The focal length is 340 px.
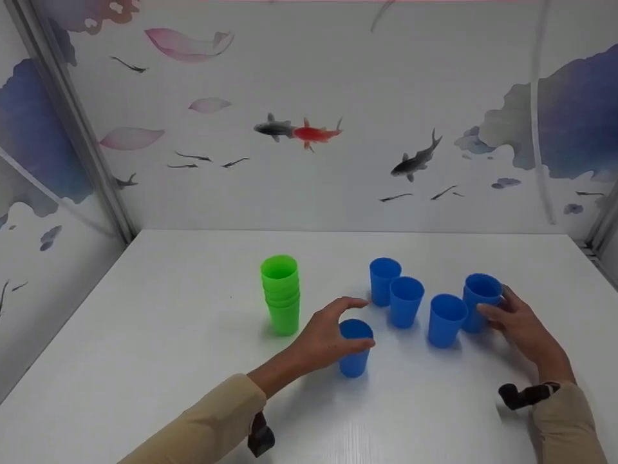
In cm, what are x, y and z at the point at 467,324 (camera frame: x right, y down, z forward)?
(29.7, 17.2, 61.5)

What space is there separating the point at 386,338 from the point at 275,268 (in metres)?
0.24

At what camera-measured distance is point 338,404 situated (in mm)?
522

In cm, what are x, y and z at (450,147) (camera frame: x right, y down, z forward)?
(31.7, -18.8, 73.7)

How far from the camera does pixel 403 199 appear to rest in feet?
2.70

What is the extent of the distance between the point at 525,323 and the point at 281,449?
415 mm

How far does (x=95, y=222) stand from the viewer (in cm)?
84.4

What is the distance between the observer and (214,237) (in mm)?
905

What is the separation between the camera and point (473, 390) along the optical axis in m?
0.52

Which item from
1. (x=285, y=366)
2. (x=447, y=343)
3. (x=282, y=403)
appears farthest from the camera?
(x=447, y=343)

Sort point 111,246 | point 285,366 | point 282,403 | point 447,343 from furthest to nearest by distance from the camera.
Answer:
point 111,246, point 447,343, point 282,403, point 285,366

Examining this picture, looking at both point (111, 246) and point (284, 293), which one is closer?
point (284, 293)

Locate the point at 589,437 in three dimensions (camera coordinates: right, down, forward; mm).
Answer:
(350, 256, 401)

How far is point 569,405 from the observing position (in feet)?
1.39

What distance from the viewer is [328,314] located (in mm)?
498

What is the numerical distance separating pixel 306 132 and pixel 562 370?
2.066 feet

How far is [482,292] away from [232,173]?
59.6 cm

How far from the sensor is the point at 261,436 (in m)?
0.42

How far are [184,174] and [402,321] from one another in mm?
599

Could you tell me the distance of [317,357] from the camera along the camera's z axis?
45.2cm

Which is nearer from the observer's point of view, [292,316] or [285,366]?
[285,366]

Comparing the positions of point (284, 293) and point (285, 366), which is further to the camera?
point (284, 293)

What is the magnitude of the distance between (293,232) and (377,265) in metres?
0.31
